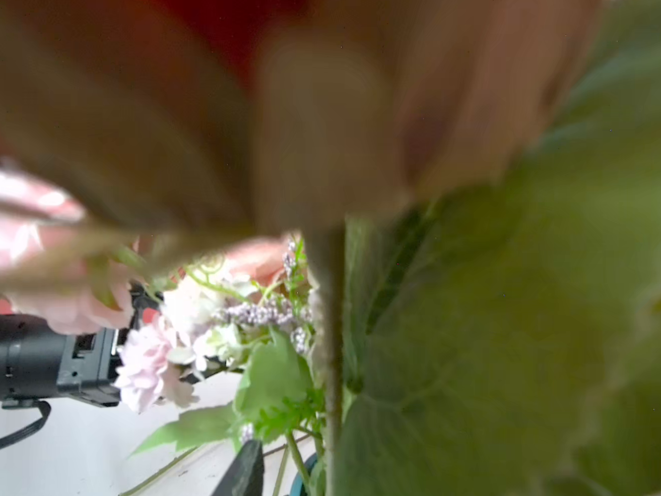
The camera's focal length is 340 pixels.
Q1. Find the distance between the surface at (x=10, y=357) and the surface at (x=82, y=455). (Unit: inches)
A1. approximately 11.1 inches

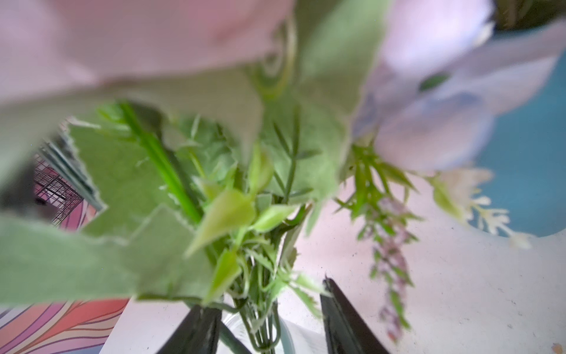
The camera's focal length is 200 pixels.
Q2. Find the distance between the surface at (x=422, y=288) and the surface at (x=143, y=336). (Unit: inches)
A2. approximately 21.8 inches

